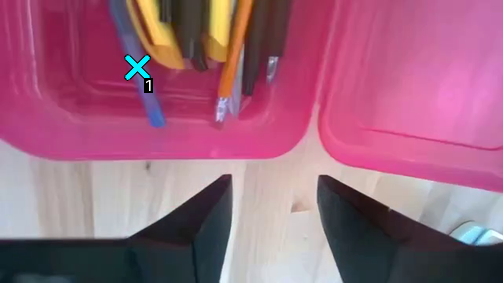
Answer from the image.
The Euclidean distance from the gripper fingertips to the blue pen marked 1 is 0.08 metres.
